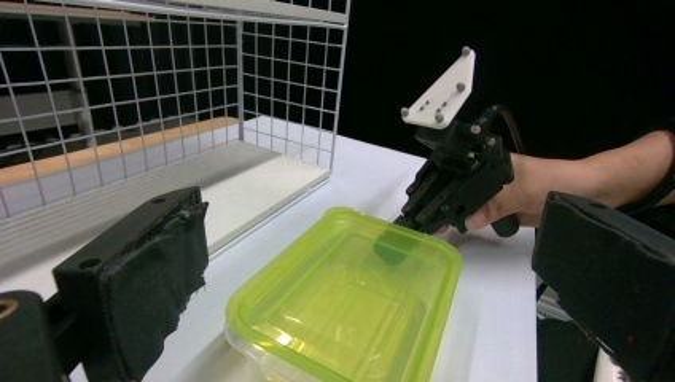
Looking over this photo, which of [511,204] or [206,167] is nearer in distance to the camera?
[511,204]

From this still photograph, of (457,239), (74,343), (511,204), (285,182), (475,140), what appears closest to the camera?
(74,343)

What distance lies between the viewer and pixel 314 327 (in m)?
0.233

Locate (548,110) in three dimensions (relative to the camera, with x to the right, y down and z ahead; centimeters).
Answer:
(42.4, -16.2, 69.0)

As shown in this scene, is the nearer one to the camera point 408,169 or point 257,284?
point 257,284

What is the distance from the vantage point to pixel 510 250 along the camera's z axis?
0.356m

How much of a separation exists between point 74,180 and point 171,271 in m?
0.370

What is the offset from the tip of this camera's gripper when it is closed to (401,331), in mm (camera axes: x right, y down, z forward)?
(35, 89, 124)

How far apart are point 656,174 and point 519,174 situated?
136 millimetres

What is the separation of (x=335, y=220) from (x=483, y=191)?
121 millimetres

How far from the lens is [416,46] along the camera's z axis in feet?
2.441

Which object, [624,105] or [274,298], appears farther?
[624,105]

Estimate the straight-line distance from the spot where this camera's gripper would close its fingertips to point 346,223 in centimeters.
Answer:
17.2

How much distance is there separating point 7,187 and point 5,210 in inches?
2.13

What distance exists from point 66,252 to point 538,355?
0.362 metres

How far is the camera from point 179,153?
451 millimetres

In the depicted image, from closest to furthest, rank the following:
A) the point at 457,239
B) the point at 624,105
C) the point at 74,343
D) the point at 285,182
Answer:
the point at 74,343 → the point at 457,239 → the point at 285,182 → the point at 624,105

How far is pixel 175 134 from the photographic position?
1.694 feet

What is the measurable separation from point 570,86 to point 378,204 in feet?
1.704

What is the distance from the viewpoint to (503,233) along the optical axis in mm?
339

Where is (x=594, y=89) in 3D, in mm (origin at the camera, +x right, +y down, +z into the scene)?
(488, -193, 650)

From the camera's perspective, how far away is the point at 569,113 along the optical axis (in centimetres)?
67.9

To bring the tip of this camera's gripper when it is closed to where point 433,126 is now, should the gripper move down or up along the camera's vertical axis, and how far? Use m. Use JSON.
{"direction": "up", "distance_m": 0.057}

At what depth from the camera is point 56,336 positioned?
52mm

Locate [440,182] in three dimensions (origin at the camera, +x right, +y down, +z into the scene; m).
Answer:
(0.092, -0.008, 0.309)

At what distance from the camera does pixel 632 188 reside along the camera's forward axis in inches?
12.50

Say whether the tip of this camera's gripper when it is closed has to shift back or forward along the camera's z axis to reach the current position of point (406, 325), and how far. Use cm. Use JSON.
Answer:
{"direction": "forward", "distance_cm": 12.9}
